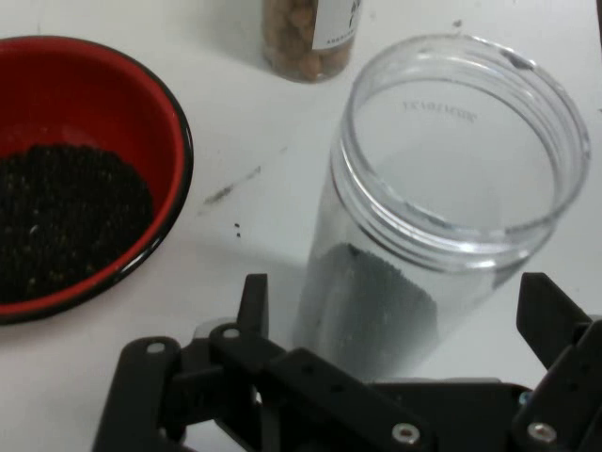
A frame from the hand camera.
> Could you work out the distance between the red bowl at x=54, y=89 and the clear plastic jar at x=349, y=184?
Roughly 9.3 inches.
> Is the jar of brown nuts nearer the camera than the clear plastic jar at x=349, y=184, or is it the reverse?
The clear plastic jar is nearer.
